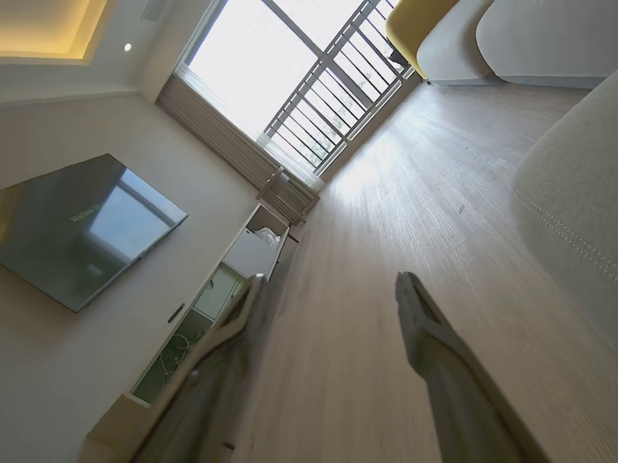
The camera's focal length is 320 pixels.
- How far is the point at (160,370) from where the picture was taken? A rough figure will do.
- 5ft
- Need depth of the point at (260,163) from the camera. A rough figure will do.
- 11ft
- Would you say the point at (138,26) sits under 20ft away from the camera?
- yes
- Distance of the point at (505,113) relative to the point at (160,370)? A rough figure will do.
- 6ft
- What is the distance between the camera and the point at (505,113)? A rough figure will do.
- 4ft
- The point at (496,141): less than 1ft from camera?
- no
- Of the two, the point at (22,94) and the point at (223,37), which one is farther back?
- the point at (223,37)
